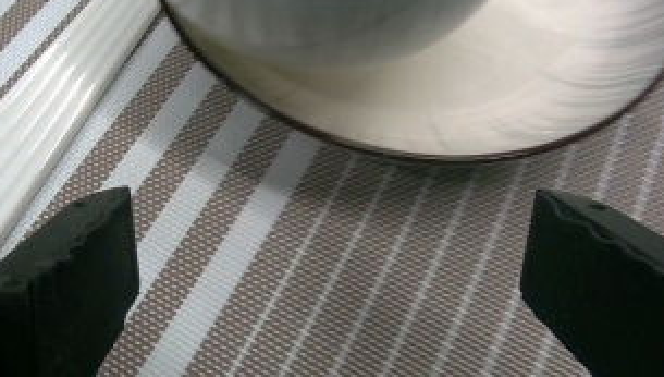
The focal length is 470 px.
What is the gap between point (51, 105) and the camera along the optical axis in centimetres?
15.5

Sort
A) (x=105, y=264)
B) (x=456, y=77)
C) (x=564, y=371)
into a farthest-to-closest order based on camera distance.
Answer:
1. (x=456, y=77)
2. (x=564, y=371)
3. (x=105, y=264)

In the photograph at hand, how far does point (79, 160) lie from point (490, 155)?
0.426 ft

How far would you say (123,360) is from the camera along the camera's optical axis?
13.3 centimetres

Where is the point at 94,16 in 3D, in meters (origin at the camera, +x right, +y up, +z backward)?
(-0.090, 0.065, -0.170)

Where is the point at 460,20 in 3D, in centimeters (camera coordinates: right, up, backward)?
(3.2, 4.3, -12.3)

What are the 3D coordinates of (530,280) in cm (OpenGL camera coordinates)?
(3.8, -1.8, -9.6)

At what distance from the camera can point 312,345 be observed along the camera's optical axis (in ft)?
0.456

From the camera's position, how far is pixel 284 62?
123mm

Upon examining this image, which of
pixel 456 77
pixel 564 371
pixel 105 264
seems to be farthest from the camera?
pixel 456 77

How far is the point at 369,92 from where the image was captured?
6.58 inches

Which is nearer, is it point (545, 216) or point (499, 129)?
point (545, 216)

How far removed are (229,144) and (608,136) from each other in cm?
13.1

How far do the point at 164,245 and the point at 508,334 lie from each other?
0.353 feet

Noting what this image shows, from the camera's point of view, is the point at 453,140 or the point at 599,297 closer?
the point at 599,297

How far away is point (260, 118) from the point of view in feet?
0.540

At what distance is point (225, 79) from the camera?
0.431 feet

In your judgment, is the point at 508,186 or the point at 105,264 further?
the point at 508,186

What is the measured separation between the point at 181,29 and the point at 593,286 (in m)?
0.121

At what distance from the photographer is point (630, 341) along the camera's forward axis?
0.249 feet

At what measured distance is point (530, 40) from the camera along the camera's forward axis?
0.580 feet

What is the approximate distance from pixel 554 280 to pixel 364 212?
0.238ft

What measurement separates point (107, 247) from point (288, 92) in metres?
0.093
